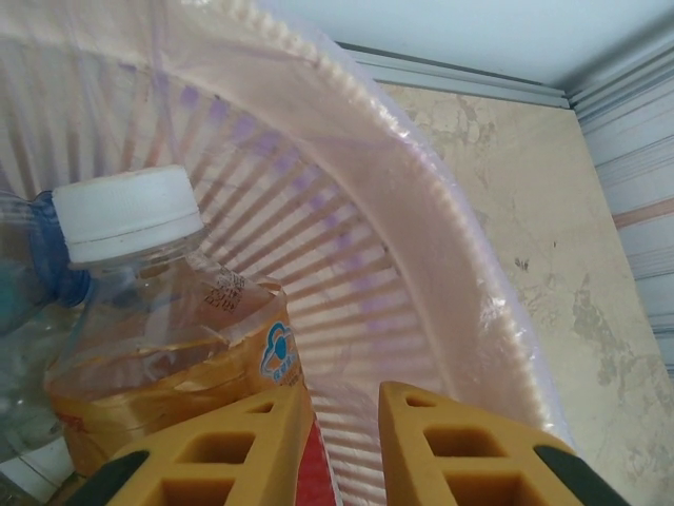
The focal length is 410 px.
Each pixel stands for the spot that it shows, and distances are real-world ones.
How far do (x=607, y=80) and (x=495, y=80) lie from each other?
0.276 meters

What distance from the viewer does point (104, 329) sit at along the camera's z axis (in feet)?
0.287

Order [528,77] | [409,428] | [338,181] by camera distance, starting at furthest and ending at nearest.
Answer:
[528,77] → [338,181] → [409,428]

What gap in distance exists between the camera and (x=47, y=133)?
0.286ft

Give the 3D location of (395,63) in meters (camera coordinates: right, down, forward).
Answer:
(0.089, -0.264, 0.580)

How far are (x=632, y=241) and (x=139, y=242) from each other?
0.955 m

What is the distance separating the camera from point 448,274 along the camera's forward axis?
0.087 meters

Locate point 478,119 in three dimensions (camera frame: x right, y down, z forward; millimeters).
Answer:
(224, -200, 627)

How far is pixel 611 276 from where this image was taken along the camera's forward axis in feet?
2.319

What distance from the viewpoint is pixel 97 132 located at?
3.53 inches

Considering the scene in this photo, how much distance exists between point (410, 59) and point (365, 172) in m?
0.622

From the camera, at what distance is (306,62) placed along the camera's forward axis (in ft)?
0.247

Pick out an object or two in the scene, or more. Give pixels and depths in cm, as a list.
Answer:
- white-capped bottle (158,348): 8.4 cm

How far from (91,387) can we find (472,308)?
0.078m

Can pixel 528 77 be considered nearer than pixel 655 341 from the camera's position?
No

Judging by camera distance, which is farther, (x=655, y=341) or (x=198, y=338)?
(x=655, y=341)

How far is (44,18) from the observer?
6.5cm

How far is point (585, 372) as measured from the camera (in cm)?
59.7
